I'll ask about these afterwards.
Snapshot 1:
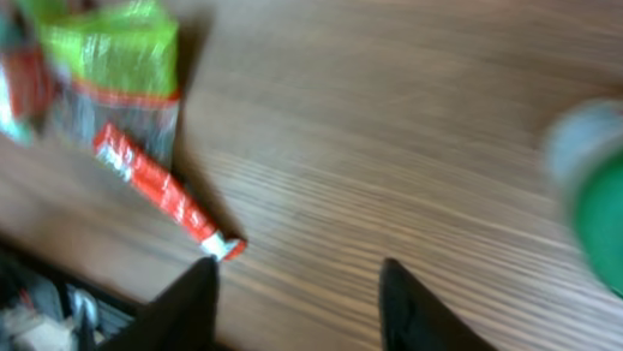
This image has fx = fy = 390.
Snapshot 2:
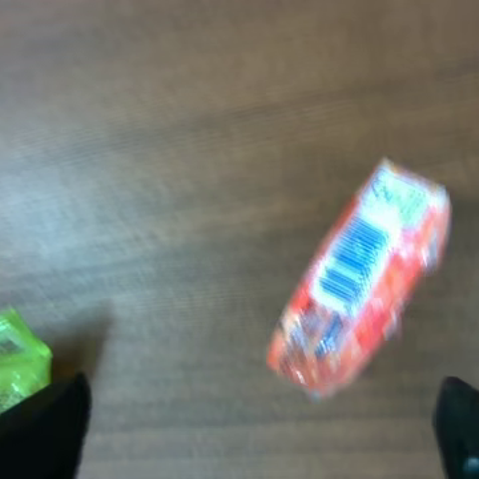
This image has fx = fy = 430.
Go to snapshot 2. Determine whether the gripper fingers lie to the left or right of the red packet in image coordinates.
left
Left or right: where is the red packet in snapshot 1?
left
